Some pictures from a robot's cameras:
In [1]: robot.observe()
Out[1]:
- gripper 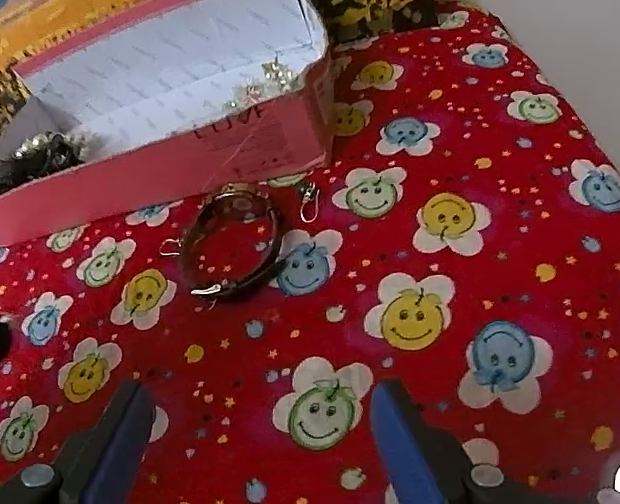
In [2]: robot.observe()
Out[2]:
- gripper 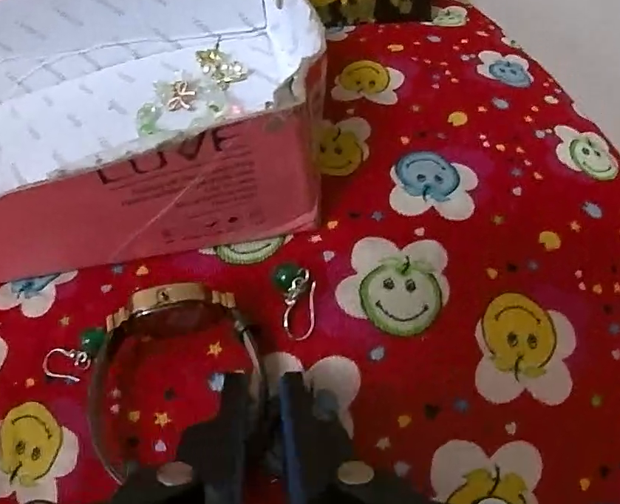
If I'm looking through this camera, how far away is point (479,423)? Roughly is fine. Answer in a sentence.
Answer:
I'd say 5 inches.
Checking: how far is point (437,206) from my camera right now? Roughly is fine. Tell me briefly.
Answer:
Roughly 6 inches.
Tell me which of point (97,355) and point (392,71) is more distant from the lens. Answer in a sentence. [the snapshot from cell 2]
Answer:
Point (392,71) is further.
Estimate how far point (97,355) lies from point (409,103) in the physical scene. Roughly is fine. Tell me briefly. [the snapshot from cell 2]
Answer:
Looks like 7 inches.
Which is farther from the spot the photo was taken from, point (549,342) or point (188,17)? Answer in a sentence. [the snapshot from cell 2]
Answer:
Point (188,17) is farther.
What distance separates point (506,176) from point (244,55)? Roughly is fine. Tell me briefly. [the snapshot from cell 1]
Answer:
10 inches or so.
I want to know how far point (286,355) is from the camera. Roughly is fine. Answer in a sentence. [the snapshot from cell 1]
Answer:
That's 7 inches.
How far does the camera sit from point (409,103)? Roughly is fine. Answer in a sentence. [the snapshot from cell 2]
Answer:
That's 8 inches.
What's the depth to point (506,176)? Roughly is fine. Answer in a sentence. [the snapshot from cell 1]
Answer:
I'd estimate 8 inches.
